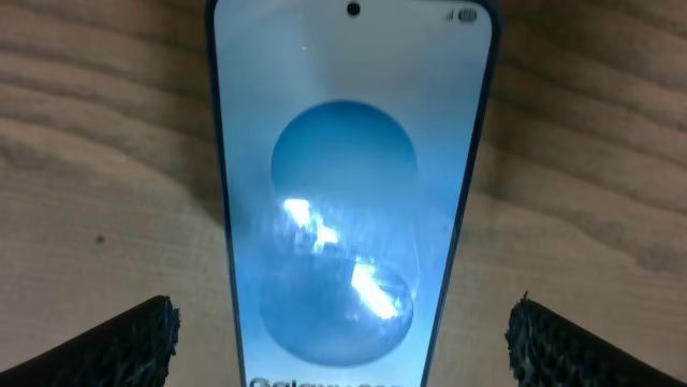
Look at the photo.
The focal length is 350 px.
Query: What is the direct line distance between the spot at pixel x=356, y=168 and the spot at pixel x=584, y=170?
a. 8 centimetres
b. 3 centimetres
c. 5 centimetres
d. 4 centimetres
Result: a
Query: What is the direct line distance between the spot at pixel x=233, y=47 and the spot at pixel x=528, y=372?
a. 5 centimetres
b. 11 centimetres
Result: b
Query: What is the direct line distance between the spot at pixel x=118, y=232 and the spot at pixel x=576, y=292?
a. 30 centimetres
b. 17 centimetres
Result: b
Query: Estimate how far from the lens the spot at pixel x=584, y=170 is.
a. 7 centimetres
b. 2 centimetres
c. 11 centimetres
d. 4 centimetres
Result: c
Query: Which sits in front relative to the camera, the spot at pixel x=50, y=215 or the spot at pixel x=528, y=372?
a. the spot at pixel x=50, y=215
b. the spot at pixel x=528, y=372
Result: b
Query: Compute the depth of the spot at pixel x=118, y=232 in camera coordinates.
a. 12 centimetres
b. 23 centimetres
Result: a
Query: Guess how far the spot at pixel x=576, y=292 is from the lens.
a. 4 centimetres
b. 13 centimetres
c. 25 centimetres
d. 7 centimetres
Result: b
